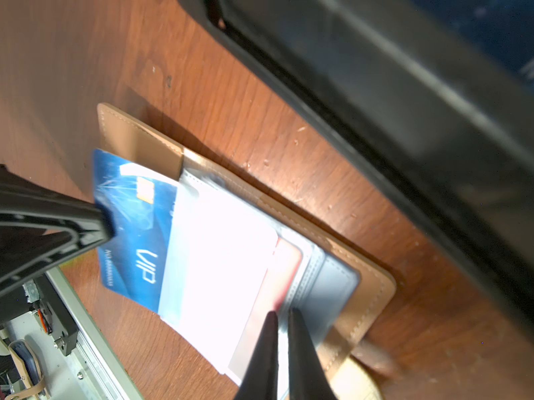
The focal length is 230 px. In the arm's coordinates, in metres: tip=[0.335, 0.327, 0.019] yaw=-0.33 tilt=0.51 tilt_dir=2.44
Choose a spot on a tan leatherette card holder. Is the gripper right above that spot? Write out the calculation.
Tan leatherette card holder: pixel (138, 141)
Where the gripper would land: (292, 306)
Gap right in the image ≈ -0.087 m
Gap up in the image ≈ 0.066 m
Image right, in the arm's axes = (cos(yaw), sin(yaw)) = (cos(-0.33), sin(-0.33)) = (0.946, -0.324)
Image up, in the arm's axes = (-sin(yaw), cos(yaw)) = (0.324, 0.946)
Move = gap right * image right + gap up * image up = -0.087 * (0.946, -0.324) + 0.066 * (0.324, 0.946) = (-0.061, 0.091) m
Target = tip + move = (0.335, 0.327) + (-0.061, 0.091) = (0.274, 0.418) m
Distance to move = sqrt((-0.061)^2 + 0.091^2) = 0.110 m
Lined up (within 0.02 m)? 0.110 >= 0.02, so no
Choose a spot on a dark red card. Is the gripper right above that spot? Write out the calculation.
Dark red card: pixel (288, 266)
Where the gripper would land: (292, 306)
Gap right in the image ≈ 0.001 m
Gap up in the image ≈ 0.022 m
Image right, in the arm's axes = (cos(yaw), sin(yaw)) = (cos(-0.33), sin(-0.33)) = (0.946, -0.324)
Image up, in the arm's axes = (-sin(yaw), cos(yaw)) = (0.324, 0.946)
Move = gap right * image right + gap up * image up = 0.001 * (0.946, -0.324) + 0.022 * (0.324, 0.946) = (0.008, 0.020) m
Target = tip + move = (0.335, 0.327) + (0.008, 0.020) = (0.343, 0.347) m
Distance to move = sqrt(0.008^2 + 0.020^2) = 0.022 m
Lined up (within 0.02 m)? 0.022 >= 0.02, so no
